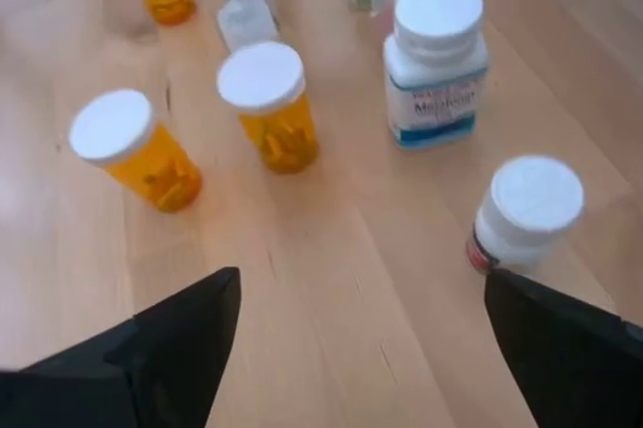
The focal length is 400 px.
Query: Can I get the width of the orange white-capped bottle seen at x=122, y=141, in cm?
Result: around 3.8 cm
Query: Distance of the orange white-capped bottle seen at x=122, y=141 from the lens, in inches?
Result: around 7.7 in
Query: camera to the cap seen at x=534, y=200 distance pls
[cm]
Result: around 14.8 cm
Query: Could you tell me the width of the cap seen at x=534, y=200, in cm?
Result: around 3.6 cm
